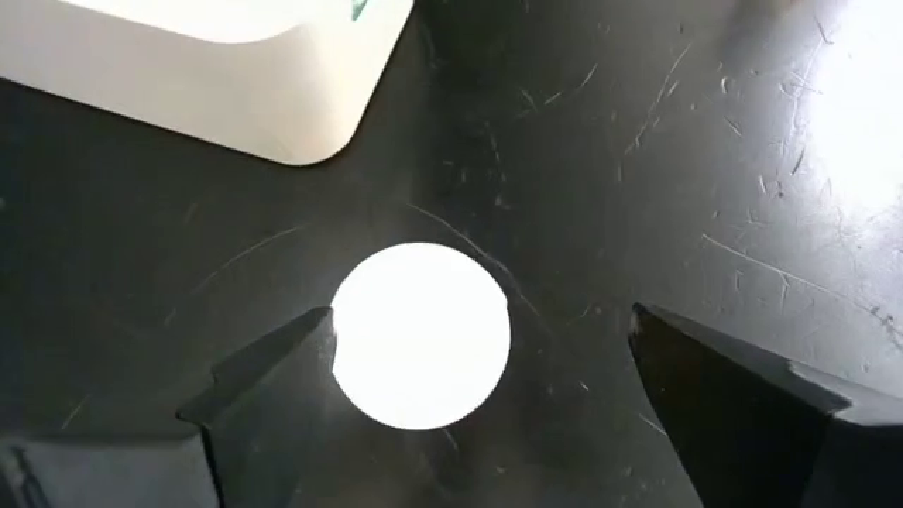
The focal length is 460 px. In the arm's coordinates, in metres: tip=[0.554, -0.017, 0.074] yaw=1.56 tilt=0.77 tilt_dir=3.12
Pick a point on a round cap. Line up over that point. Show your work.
Round cap: at (421, 335)
Spot straight below the gripper: (489, 335)
Error right in the picture ≈ -0.017 m
Error up in the picture ≈ 0.001 m
Picture right, in the arm's axes = (cos(yaw), sin(yaw)) = (cos(1.56), sin(1.56)) = (0.011, 1.000)
Picture up, in the arm's axes = (-sin(yaw), cos(yaw)) = (-1.000, 0.011)
Move = error right · picture right + error up · picture up = -0.017 · (0.011, 1.000) + 0.001 · (-1.000, 0.011) = (-0.001, -0.017) m
Goal = tip + move = (0.554, -0.017) + (-0.001, -0.017) = (0.553, -0.034) m
Distance to move = √((-0.001)² + (-0.017)²) = 0.017 m
Lined up before moving (within 0.02 m)? 0.017 < 0.02, so yes
